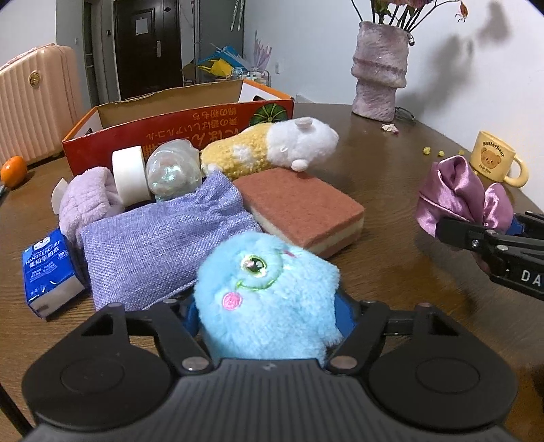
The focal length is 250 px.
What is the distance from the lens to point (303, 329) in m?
0.110

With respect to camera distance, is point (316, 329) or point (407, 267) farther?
point (407, 267)

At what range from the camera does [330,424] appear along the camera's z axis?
0.039 meters

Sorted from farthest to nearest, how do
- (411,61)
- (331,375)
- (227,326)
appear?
(411,61) > (227,326) > (331,375)

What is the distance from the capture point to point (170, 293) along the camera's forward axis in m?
0.155

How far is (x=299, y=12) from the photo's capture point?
3.663ft

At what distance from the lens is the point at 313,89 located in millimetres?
1227

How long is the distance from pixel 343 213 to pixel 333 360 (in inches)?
5.58

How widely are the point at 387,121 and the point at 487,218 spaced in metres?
0.488

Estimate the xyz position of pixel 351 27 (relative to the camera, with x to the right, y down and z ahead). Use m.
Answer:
(0.340, -0.840, 0.785)

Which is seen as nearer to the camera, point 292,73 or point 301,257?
point 301,257

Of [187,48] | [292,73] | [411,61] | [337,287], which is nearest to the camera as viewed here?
[337,287]

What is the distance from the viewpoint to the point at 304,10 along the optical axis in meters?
1.053

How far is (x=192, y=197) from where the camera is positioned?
0.648ft

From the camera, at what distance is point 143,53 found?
3254 millimetres

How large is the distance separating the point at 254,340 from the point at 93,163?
1.008 ft

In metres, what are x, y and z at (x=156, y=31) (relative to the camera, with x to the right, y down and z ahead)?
(-1.962, -3.364, 3.075)

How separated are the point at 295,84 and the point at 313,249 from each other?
154.8 centimetres

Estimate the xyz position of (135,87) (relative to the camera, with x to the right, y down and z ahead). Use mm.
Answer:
(-2438, -2529, 3625)

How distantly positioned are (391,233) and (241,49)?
3.014m

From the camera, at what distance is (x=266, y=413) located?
0.140ft

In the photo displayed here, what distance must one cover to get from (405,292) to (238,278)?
0.136m

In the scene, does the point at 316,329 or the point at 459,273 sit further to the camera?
the point at 459,273
